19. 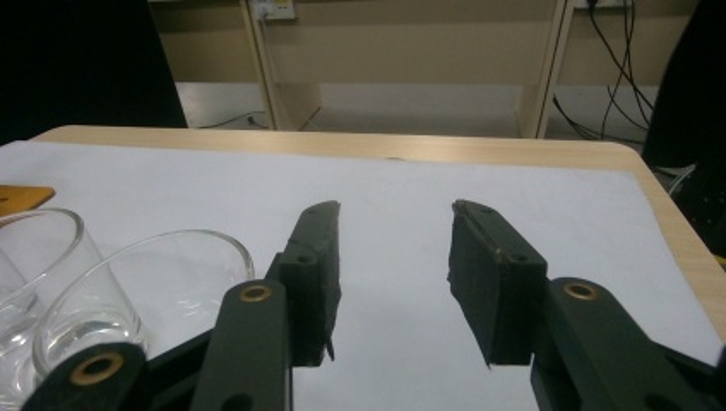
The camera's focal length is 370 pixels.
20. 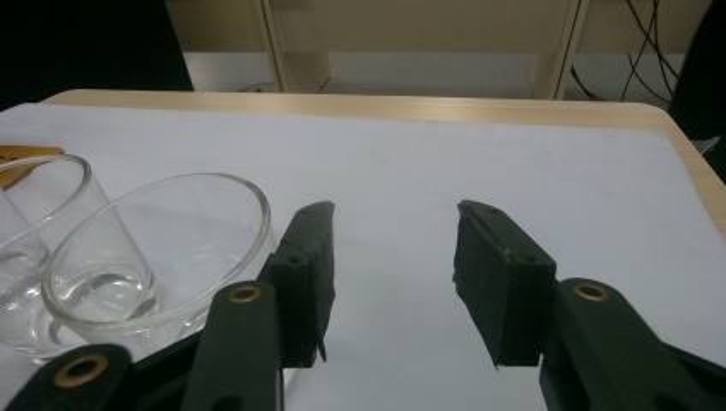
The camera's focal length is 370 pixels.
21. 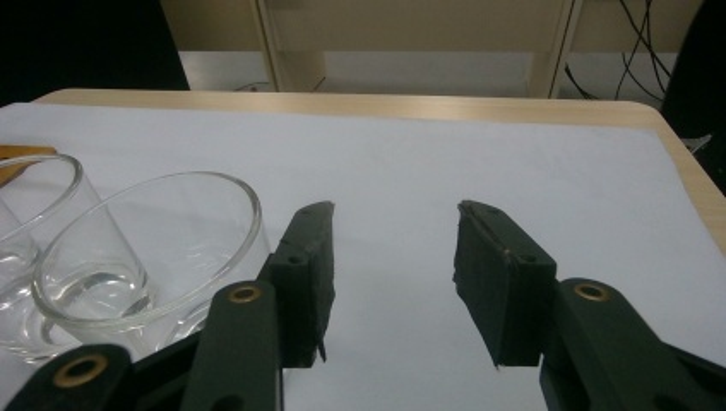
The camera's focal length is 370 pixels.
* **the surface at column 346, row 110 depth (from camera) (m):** 0.43
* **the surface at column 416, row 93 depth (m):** 2.01
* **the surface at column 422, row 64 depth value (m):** 2.32
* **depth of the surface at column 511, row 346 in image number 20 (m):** 0.07
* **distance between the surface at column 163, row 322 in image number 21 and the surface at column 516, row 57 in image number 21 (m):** 2.58
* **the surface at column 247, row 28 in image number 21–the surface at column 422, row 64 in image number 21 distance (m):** 1.11
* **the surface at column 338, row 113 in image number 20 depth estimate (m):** 0.42
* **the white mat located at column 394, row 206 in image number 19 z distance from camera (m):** 0.31
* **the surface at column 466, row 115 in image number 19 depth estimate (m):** 2.09
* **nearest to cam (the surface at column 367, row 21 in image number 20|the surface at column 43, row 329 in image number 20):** surface at column 43, row 329 in image number 20
